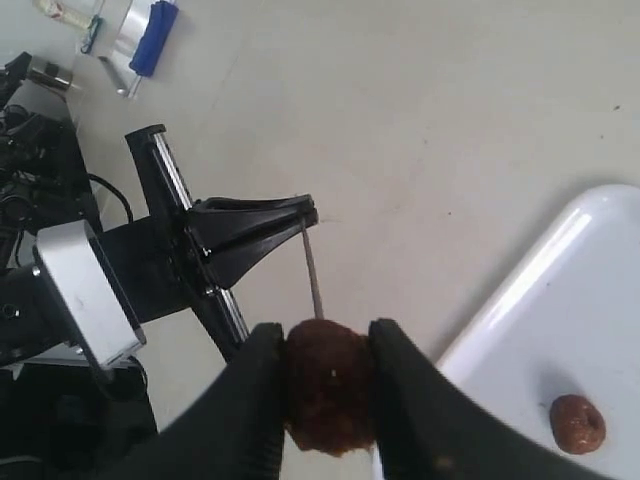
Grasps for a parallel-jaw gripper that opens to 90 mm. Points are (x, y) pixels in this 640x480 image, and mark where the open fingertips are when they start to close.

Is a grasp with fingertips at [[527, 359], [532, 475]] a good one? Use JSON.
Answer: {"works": false, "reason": "misses"}

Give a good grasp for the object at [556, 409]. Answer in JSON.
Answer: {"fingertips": [[578, 376], [590, 476]]}

